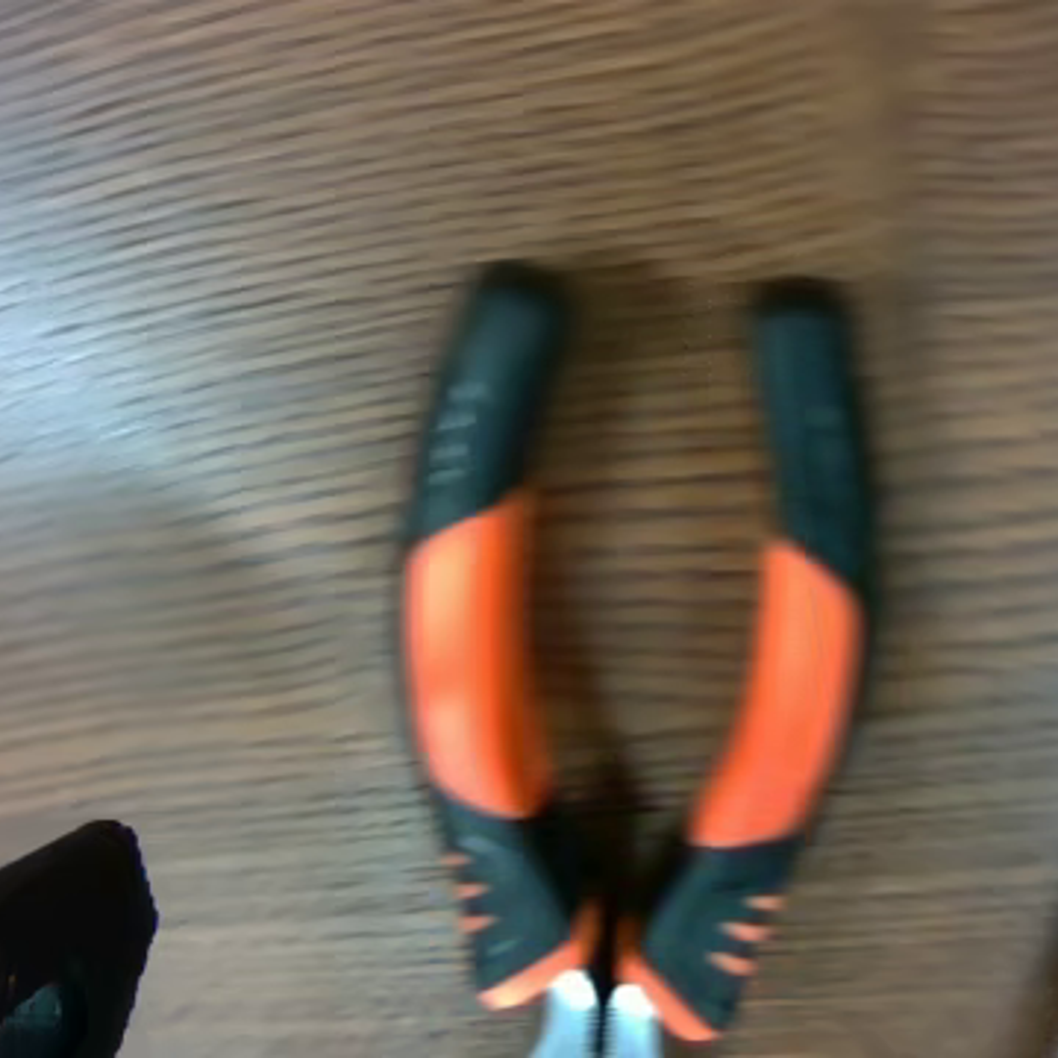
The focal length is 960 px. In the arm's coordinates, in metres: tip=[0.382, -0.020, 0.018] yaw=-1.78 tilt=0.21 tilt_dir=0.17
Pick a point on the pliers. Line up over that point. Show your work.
Pliers: pixel (780, 706)
Where the gripper would land: (626, 735)
Offset right in the picture ≈ 0.018 m
Offset up in the picture ≈ 0.012 m
Picture right, in the arm's axes = (cos(yaw), sin(yaw)) = (cos(-1.78), sin(-1.78)) = (-0.208, -0.978)
Picture up, in the arm's axes = (-sin(yaw), cos(yaw)) = (0.978, -0.208)
Move = offset right × picture right + offset up × picture up = 0.018 × (-0.208, -0.978) + 0.012 × (0.978, -0.208) = (0.008, -0.020) m
Target = tip + move = (0.382, -0.020) + (0.008, -0.020) = (0.390, -0.040) m
Length of the move = √(0.008² + (-0.020)²) = 0.022 m
Lined up to begin with (within 0.02 m)? 0.022 ≥ 0.02, so no
